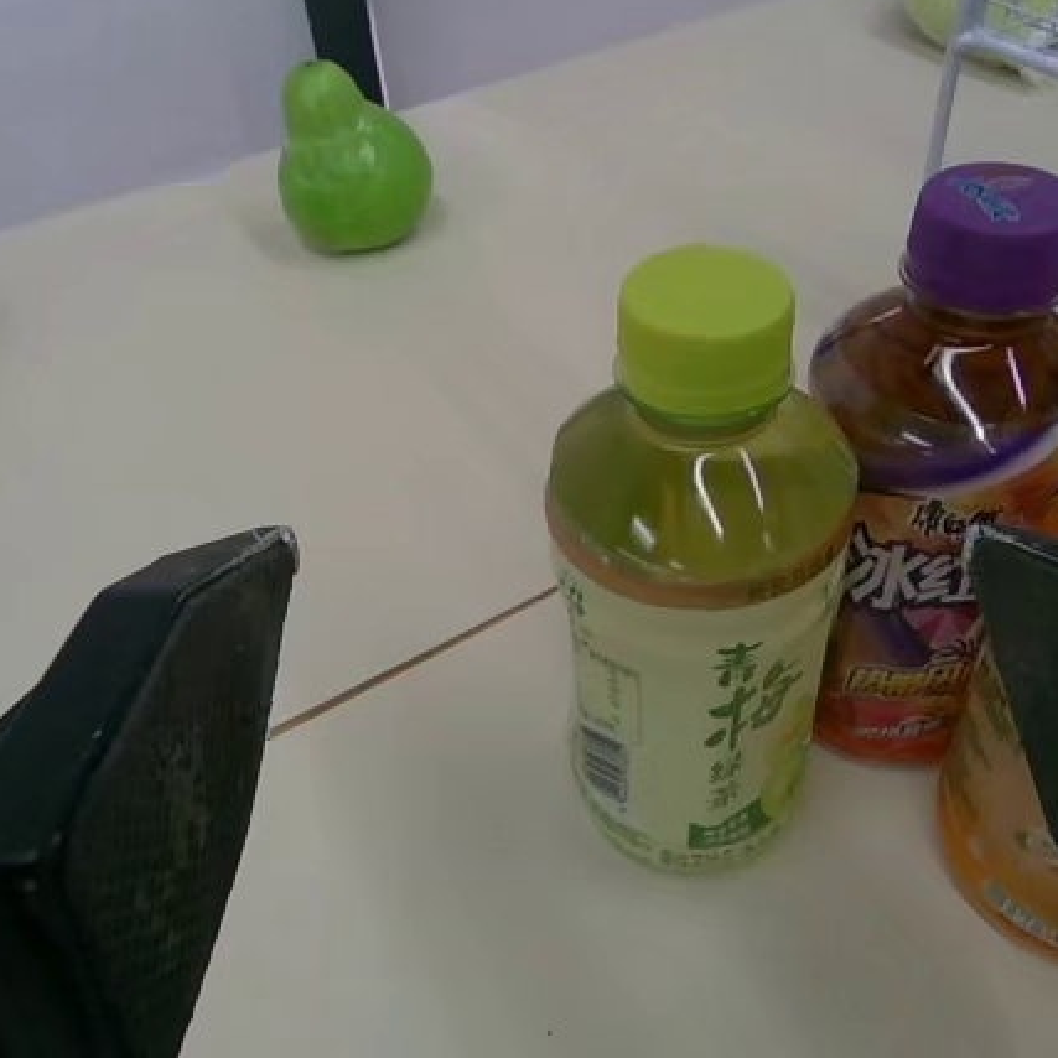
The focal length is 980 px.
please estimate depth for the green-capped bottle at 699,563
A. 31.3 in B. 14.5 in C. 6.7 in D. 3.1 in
C
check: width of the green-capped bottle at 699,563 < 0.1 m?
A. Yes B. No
A
